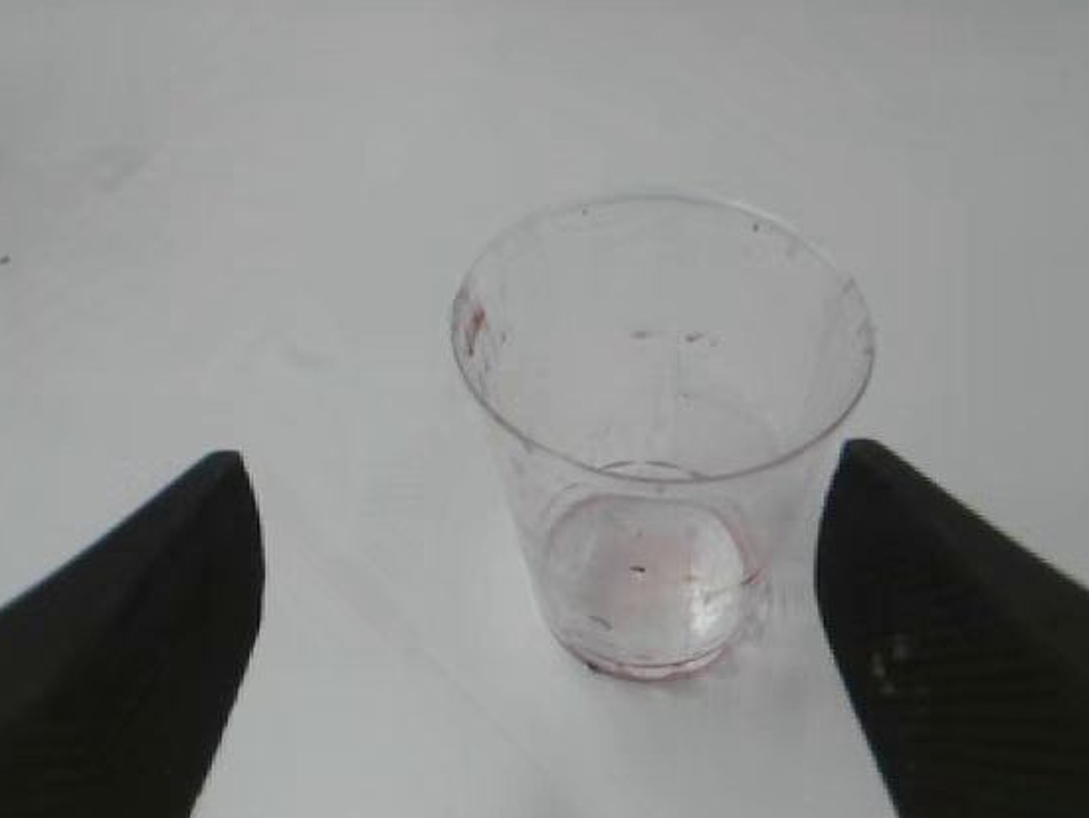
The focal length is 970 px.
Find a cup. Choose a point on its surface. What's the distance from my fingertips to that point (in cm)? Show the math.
Where the fingertips would meet: pixel (545, 530), depth ≈ 12.1 cm
Cup: pixel (664, 422), depth ≈ 25.6 cm
Ahead = object depth − fingertip depth = 25.6 − 12.1 = 13.5 cm
Right of the fingertips ≈ 3.0 cm
Down from the fingertips ≈ 0.0 cm
Straight-line distance = √(ahead² + right² + down²) = √(13.5² + 3.0² + 0.0²) = 13.8 cm
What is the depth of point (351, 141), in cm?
35.8
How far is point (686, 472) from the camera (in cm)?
24.8
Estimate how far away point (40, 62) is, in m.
0.40
